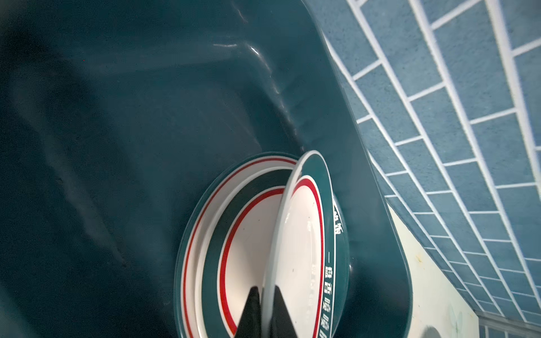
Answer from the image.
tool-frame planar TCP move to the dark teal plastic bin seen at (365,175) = right by 5 inches / up by 0 inches
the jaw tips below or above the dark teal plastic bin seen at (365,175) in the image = below
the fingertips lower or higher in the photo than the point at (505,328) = higher
